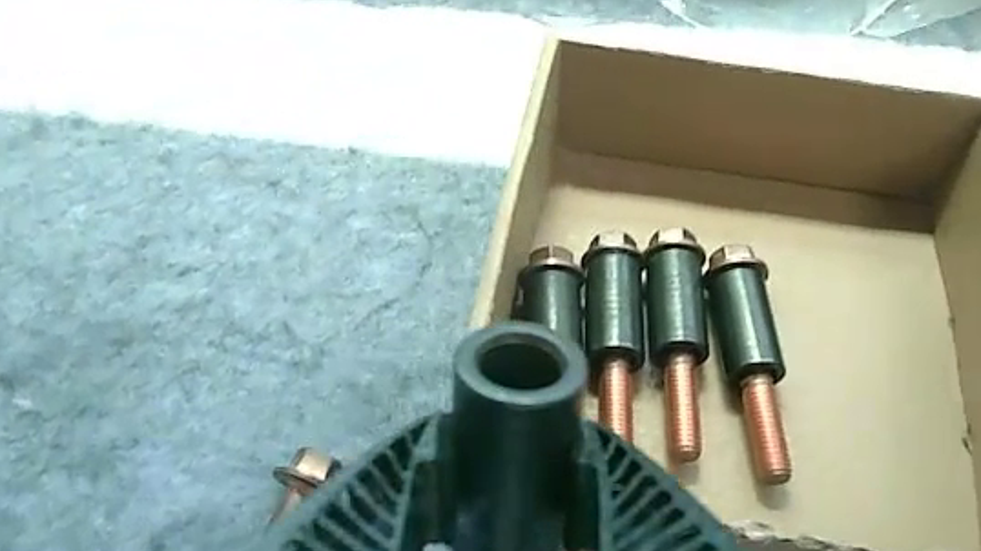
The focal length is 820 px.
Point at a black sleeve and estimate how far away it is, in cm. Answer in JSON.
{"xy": [516, 411], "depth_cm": 10.4}
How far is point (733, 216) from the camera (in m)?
0.290
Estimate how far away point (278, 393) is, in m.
0.241
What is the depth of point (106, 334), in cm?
25.0
